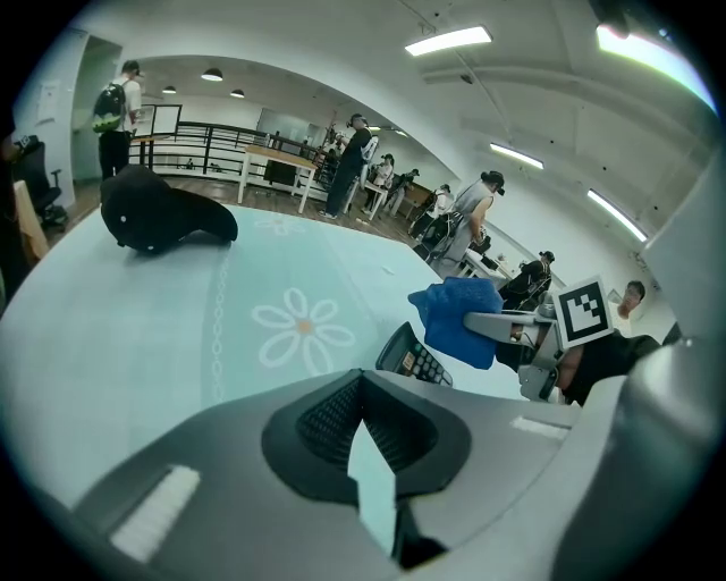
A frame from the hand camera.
Checking: how far is the point at <397, 275> from the point at <425, 247> (m)? -> Best guess: 1.40 m.
What's the distance from my viewpoint to the point at <397, 275> (m)? -> 0.51 m.
Quick one: depth of the point at <425, 247> (m)? -> About 1.73 m.
